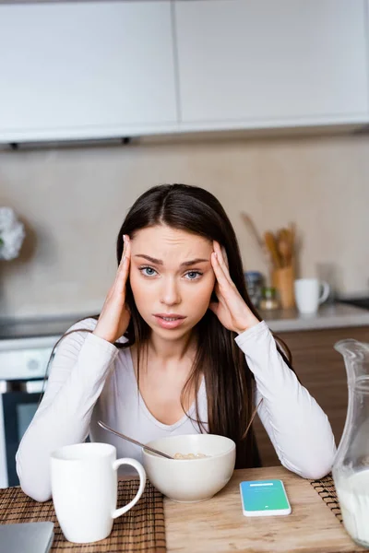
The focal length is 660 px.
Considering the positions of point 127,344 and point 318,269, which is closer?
point 127,344

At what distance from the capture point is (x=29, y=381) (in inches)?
87.7

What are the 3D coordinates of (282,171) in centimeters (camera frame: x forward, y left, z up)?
(281, -42, 45)

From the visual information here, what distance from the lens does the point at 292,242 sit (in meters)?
2.73

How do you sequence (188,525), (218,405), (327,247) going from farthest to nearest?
(327,247) → (218,405) → (188,525)

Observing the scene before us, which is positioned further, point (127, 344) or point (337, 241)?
point (337, 241)

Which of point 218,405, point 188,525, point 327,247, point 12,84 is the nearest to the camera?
point 188,525

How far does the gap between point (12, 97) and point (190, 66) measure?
653 millimetres

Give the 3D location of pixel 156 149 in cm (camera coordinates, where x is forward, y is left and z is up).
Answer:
(275, 12, 53)

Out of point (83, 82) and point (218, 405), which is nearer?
point (218, 405)

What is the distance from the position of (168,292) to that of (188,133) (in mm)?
1410

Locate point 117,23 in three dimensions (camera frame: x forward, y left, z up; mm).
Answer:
(2385, 241, 914)

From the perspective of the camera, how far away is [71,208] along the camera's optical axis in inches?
107

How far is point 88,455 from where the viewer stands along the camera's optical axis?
898 millimetres

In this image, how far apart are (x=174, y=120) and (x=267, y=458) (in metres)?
1.25

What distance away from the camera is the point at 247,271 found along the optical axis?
9.16 ft

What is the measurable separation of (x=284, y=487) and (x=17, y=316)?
75.4 inches

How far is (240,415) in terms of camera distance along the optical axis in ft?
4.39

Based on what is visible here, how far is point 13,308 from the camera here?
271 cm

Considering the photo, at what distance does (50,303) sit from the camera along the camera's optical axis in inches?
107

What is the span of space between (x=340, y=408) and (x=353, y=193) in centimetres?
100

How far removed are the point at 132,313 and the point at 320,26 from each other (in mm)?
1628

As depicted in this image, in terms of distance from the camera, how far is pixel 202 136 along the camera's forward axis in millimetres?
2615
